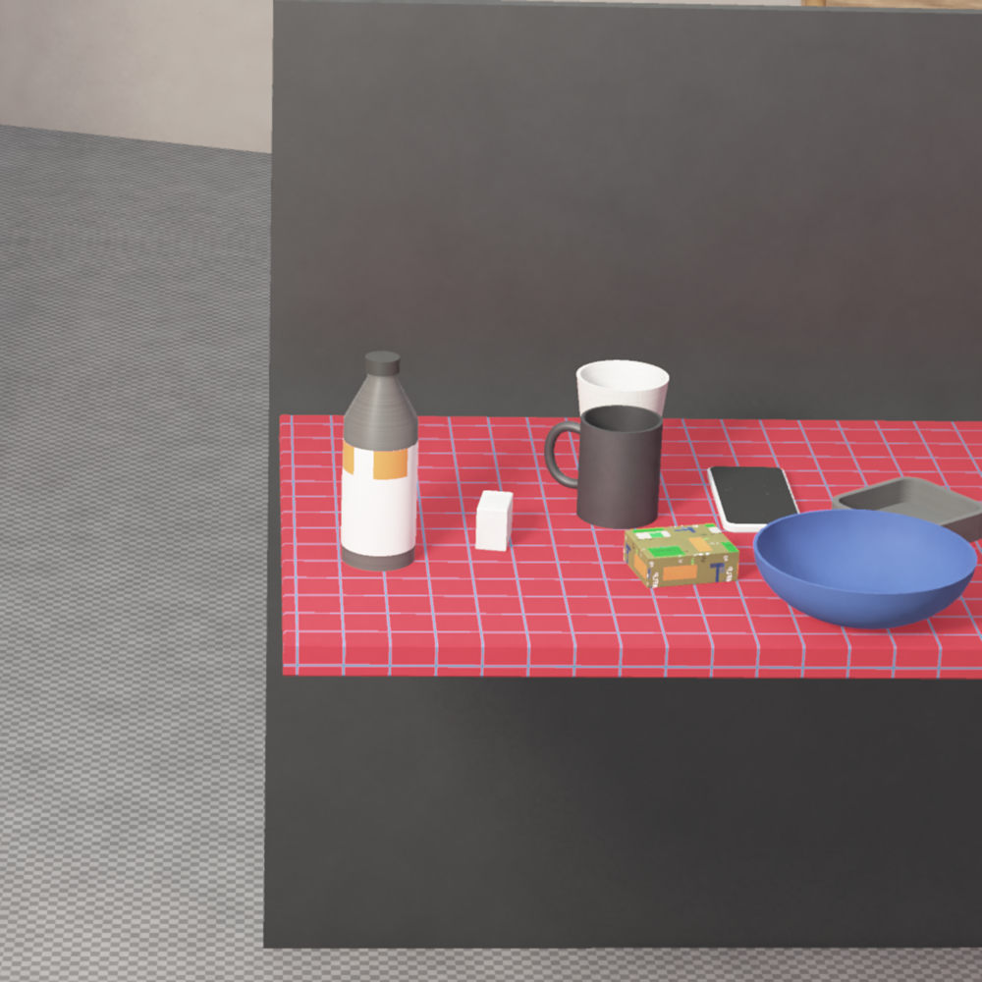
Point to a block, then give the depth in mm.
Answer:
[494,520], 3004 mm

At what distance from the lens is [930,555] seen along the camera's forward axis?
9.707 ft

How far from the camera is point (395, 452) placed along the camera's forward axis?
292.4cm

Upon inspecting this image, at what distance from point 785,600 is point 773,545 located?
91 millimetres

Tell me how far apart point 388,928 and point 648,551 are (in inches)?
34.46

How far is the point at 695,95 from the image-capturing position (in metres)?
3.357

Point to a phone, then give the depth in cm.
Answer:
[750,496], 313.8 cm

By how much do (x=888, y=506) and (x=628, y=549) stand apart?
29.2cm

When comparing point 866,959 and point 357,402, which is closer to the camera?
point 357,402

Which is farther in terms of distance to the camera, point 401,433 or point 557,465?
point 557,465

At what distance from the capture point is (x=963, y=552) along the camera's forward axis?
292.5cm

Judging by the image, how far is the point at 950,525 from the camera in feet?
9.989

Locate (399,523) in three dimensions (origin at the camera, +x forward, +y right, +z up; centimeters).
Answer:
(295.1, -8.0, -2.9)

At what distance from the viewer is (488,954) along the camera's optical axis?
3.678 meters

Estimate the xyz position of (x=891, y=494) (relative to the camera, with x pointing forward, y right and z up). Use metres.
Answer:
(3.137, 0.370, -0.003)

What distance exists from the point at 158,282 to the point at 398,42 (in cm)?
256.7

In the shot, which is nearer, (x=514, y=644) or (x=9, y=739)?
(x=514, y=644)

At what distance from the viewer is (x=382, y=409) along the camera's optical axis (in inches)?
114.80

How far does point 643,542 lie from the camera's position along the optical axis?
2968 mm
